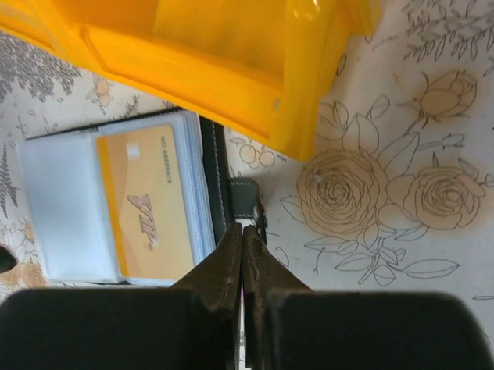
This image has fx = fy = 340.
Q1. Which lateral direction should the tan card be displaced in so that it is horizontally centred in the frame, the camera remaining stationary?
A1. Right.

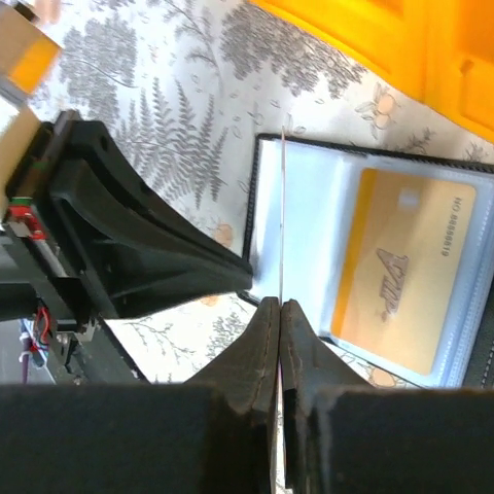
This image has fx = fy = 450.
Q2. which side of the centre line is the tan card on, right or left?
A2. Right.

